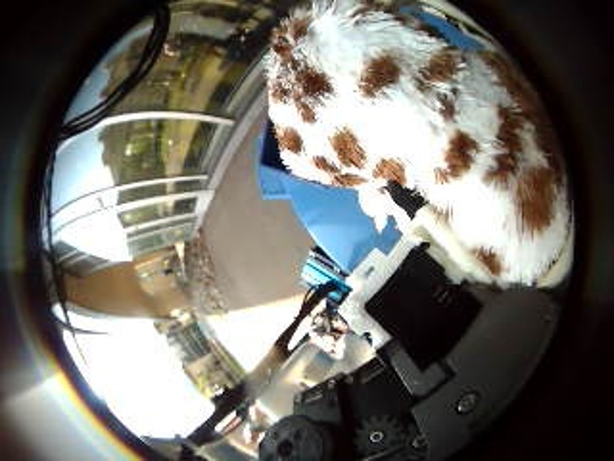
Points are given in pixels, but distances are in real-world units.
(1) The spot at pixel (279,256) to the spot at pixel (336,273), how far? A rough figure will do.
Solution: approximately 1.4 m
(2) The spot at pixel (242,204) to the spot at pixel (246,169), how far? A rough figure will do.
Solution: approximately 0.5 m
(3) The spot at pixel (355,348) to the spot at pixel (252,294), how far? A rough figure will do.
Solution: approximately 2.7 m
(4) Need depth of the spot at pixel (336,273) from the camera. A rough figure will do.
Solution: approximately 0.5 m
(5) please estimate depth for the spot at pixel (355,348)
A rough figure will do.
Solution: approximately 0.3 m
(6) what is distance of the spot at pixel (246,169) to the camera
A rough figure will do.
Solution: approximately 1.8 m
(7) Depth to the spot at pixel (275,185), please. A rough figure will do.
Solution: approximately 0.9 m
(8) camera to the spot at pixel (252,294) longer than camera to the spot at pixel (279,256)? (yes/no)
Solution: yes
